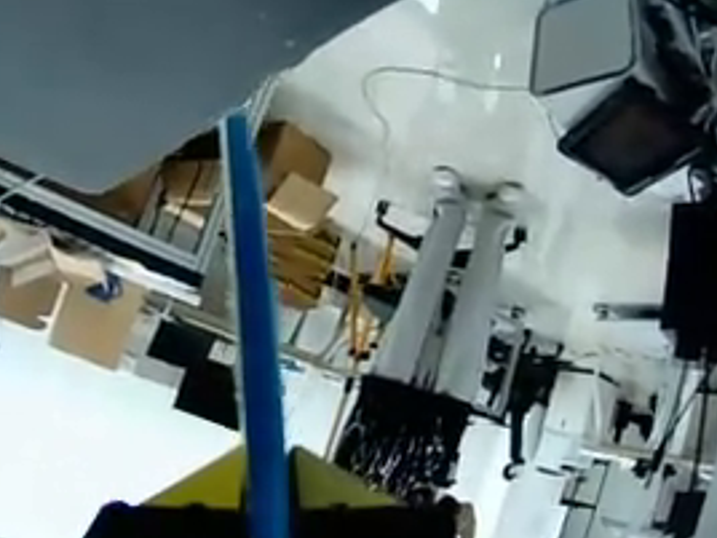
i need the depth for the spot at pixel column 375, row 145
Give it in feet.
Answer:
That's 6 ft.
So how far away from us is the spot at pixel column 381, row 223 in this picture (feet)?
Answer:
9 ft from the camera.
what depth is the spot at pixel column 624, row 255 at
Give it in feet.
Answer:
I'd estimate 7 ft.
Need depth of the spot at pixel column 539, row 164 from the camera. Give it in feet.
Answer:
6 ft or so.
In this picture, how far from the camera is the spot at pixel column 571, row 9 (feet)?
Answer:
About 3 ft.
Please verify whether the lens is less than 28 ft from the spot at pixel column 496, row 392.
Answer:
yep
